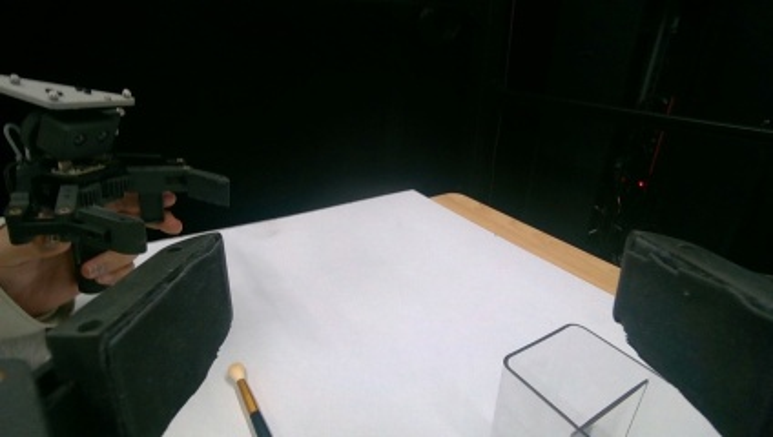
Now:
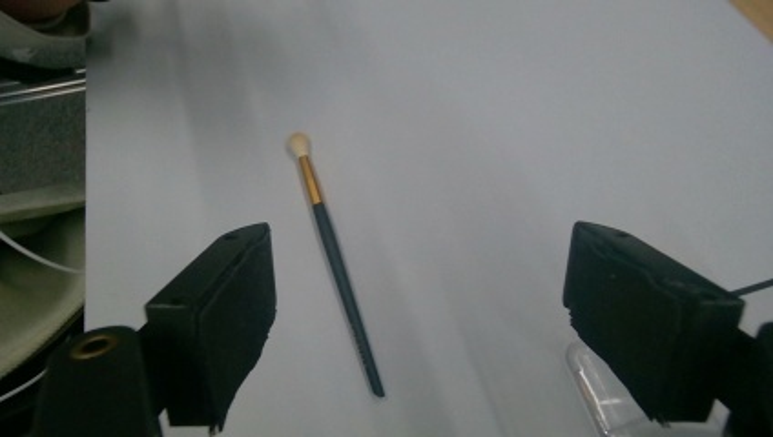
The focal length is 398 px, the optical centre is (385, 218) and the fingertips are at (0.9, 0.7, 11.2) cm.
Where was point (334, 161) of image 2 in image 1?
[267, 379]
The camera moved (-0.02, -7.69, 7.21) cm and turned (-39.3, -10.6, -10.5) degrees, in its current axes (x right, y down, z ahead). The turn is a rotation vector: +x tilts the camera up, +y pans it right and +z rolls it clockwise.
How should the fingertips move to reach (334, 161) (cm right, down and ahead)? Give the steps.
In image 1: (267, 379)
Lens distortion: small
Without the rotation = (267, 379) rotated by (39.3, 10.6, 10.5) degrees = (347, 78)
Parallax in y = 78 − 161 = -83 px
Pixels from centre = 78 − 218 = -140 px
Depth = (focal length × move down − pixels from centre × move ahead) / parallax = (398 × (-7.69) − (-140) × 7.21) / (-83) = (-3060.62 − (-1009.4)) / (-83) = -2051.22 / (-83) = 24.7 cm
Right of the camera = (x − centre x) × depth / focal length = (334 − 385) × 24.7 / 398 = -3.2 cm
Down from the camera = (y − centre y) × depth / focal length = (161 − 218) × 24.7 / 398 = -3.5 cm
From the fingertips = (right, down, depth) − fingertips = (-3.2, -3.5, 24.7) − (0.9, 0.7, 11.2) = (-4.1, -4.2, 13.5) cm
Would the fingertips close on that exact spot? no
